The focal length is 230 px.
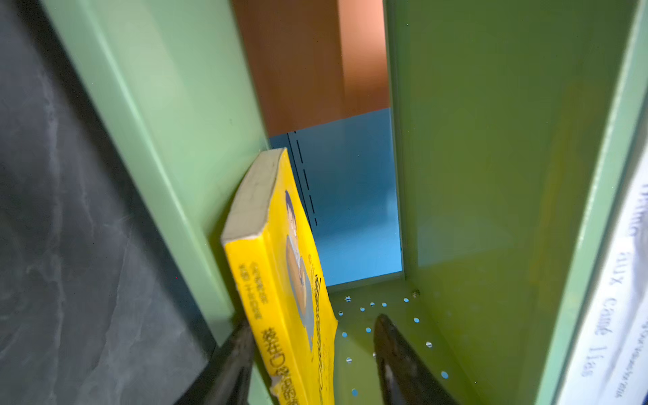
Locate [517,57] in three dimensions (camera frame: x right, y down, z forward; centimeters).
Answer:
(9.1, -5.9, 10.2)

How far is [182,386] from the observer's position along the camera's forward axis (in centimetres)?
22.4

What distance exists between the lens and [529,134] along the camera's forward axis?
0.103 meters

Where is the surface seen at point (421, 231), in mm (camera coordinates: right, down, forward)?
(120, 35, 259)

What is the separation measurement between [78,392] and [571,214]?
0.903ft

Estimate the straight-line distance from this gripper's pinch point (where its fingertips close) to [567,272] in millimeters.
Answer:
109

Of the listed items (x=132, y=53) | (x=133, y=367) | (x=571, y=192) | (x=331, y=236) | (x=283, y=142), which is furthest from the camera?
(x=331, y=236)

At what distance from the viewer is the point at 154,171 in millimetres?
71

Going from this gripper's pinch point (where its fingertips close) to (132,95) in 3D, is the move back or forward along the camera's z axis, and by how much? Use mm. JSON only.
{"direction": "back", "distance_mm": 30}

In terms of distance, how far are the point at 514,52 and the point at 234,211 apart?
0.462 feet

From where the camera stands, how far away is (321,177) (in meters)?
0.368

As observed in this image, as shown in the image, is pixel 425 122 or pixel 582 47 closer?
pixel 582 47

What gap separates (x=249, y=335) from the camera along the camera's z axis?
83mm

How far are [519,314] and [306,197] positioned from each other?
293mm

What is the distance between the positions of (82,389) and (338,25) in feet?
1.265

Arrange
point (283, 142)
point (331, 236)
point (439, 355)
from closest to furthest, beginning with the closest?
1. point (439, 355)
2. point (283, 142)
3. point (331, 236)

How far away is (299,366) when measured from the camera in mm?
104

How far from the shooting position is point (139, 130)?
0.218 ft

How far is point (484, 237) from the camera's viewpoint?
0.148m

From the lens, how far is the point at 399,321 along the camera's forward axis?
0.282 metres

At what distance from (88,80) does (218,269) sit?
0.068 m

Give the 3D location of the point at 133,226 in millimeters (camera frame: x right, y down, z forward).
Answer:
(-165, 24, 205)

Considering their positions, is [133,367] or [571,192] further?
[133,367]

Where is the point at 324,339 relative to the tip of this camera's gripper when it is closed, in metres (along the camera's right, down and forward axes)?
(0.008, 0.066, 0.108)

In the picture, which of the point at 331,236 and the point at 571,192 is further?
the point at 331,236

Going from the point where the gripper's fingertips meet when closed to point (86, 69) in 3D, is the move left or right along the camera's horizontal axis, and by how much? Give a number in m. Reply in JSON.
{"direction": "left", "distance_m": 0.060}

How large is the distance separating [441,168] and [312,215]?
24.5 centimetres
